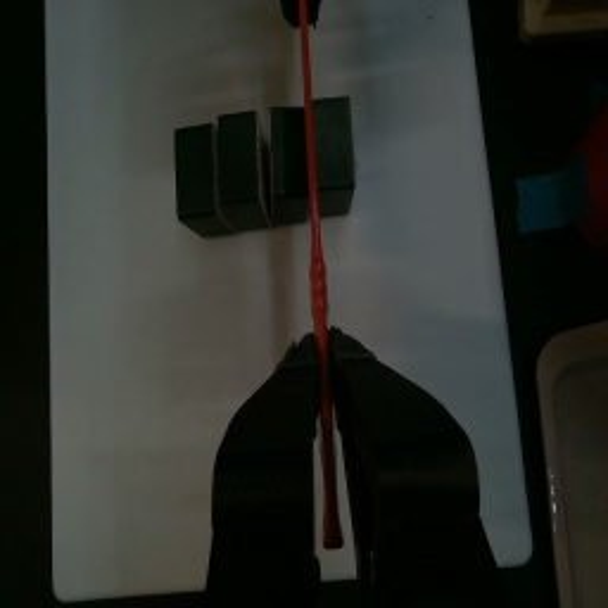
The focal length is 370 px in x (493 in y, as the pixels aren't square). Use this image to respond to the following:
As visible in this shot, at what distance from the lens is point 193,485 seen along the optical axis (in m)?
0.22

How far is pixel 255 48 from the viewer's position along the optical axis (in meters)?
0.24

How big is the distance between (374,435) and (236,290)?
160 millimetres

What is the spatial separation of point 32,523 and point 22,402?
55 mm

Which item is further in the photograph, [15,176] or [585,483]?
[15,176]

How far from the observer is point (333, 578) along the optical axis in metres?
0.20

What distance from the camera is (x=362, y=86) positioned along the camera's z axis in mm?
227

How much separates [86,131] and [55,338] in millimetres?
103

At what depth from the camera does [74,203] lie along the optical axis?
241 millimetres

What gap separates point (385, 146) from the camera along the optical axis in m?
0.22

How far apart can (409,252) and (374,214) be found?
27 mm

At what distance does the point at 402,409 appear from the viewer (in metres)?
0.08

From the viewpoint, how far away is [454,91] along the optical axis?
221mm

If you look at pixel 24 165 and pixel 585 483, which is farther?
pixel 24 165

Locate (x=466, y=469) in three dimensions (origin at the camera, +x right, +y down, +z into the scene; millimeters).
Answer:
(31, 24, 71)

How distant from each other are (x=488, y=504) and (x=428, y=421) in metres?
0.15

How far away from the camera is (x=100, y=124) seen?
0.24 meters

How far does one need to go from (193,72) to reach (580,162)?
23.2 centimetres

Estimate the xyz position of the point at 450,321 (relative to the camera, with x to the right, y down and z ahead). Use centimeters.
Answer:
(8.1, 0.7, 20.9)

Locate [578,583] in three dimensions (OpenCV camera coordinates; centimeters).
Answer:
(14.0, 10.7, 18.9)

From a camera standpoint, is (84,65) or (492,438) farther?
(84,65)
